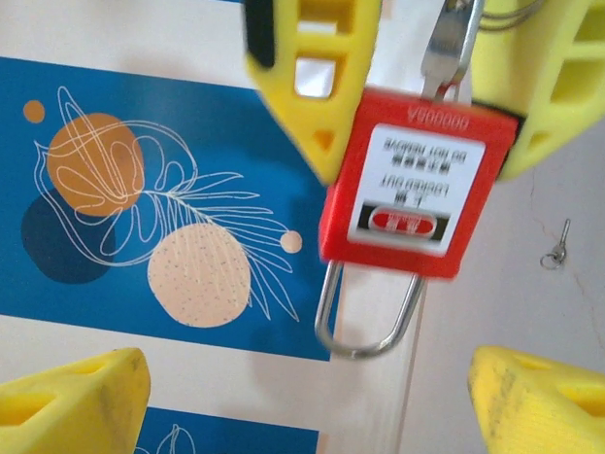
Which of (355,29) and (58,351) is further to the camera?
(58,351)

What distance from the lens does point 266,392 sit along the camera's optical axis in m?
0.637

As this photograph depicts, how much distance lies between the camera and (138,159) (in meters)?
0.606

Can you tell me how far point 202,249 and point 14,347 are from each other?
0.370 meters

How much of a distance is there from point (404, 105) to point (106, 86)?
0.643 meters

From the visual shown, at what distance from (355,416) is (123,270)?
45.4cm

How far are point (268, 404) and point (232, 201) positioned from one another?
0.344 metres

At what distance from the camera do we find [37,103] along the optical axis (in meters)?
0.604

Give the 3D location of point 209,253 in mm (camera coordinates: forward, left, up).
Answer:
(617, 151, -42)

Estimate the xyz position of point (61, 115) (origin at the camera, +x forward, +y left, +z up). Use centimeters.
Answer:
(60.4, 38.6, 17.9)

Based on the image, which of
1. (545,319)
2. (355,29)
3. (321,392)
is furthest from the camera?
(321,392)

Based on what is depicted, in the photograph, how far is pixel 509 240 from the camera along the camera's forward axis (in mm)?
367

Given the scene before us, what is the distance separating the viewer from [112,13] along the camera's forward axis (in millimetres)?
587

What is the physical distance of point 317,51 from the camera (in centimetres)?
7.4

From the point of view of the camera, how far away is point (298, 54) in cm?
7.5

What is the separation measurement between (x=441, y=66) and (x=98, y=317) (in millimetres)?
686

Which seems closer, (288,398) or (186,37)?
(186,37)

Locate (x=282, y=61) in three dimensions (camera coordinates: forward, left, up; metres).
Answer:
(0.075, 0.004, 0.033)

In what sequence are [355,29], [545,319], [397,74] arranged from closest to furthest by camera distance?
[355,29], [545,319], [397,74]

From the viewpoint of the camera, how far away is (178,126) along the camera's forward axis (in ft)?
1.966

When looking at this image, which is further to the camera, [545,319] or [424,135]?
[545,319]

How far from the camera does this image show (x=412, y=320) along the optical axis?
2.042ft

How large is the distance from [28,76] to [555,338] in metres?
0.774
